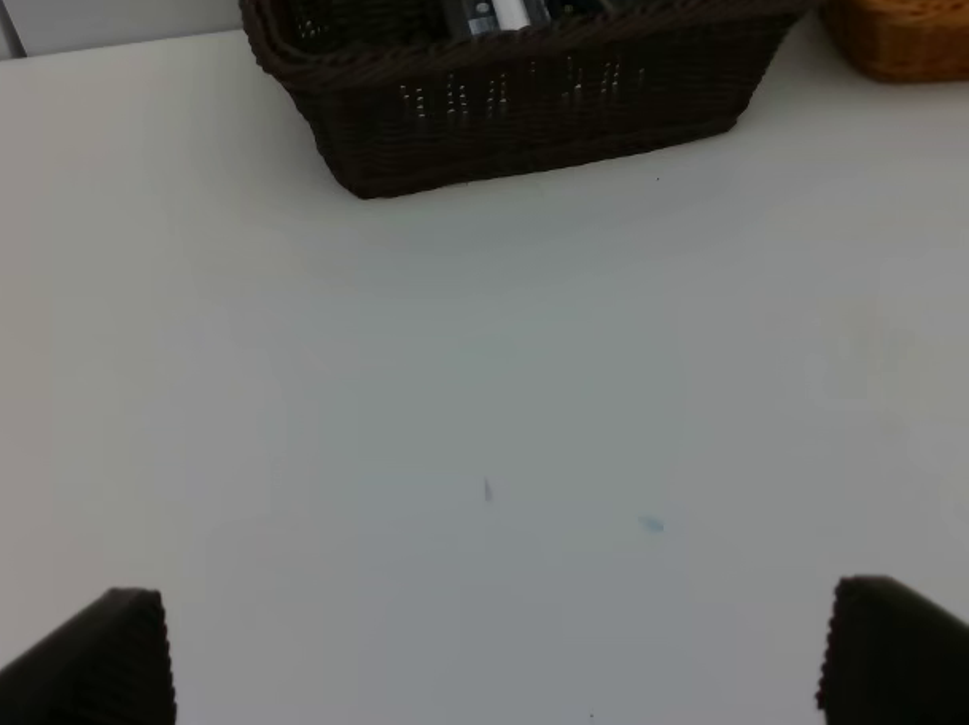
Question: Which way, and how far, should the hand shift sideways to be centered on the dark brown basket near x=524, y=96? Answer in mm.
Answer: 27 mm to the right.

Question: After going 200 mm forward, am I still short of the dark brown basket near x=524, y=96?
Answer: Yes.

